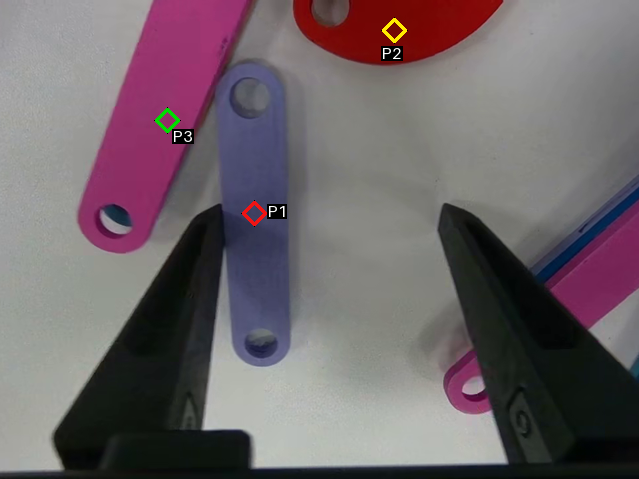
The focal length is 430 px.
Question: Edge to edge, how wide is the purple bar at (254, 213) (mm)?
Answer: 18 millimetres.

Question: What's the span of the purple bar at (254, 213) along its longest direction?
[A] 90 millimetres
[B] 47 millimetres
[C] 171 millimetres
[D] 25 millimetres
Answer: [A]

